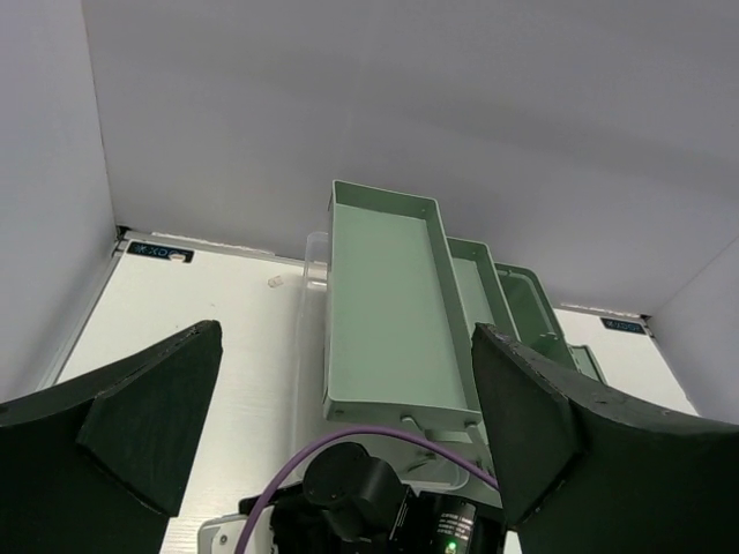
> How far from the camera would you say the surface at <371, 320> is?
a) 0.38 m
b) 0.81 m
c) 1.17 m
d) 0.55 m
d
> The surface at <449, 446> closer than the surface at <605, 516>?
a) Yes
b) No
b
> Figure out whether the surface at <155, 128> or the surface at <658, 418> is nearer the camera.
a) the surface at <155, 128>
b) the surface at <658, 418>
b
